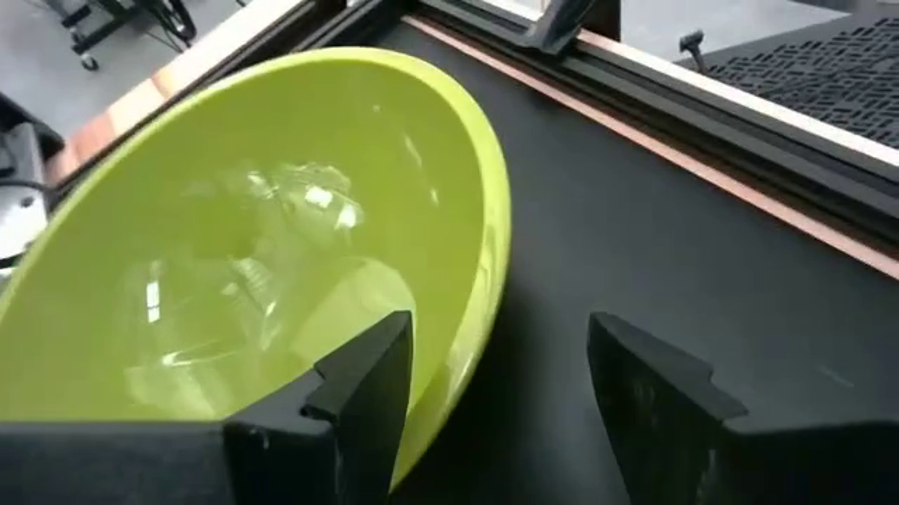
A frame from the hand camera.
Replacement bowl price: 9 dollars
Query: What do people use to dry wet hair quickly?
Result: A hair dryer.
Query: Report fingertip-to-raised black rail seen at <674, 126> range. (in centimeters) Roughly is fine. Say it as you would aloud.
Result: nineteen centimetres
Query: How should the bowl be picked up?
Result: Grip its rim gently but firmly, with one finger on each side of the wall.
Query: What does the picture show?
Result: A shiny yellow-green bowl is tipped on its side on a dark surface, with one black gripper finger reaching inside it and the other outside.
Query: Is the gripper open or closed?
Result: It's open.
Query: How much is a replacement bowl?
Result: A replacement bowl costs 9 dollars.
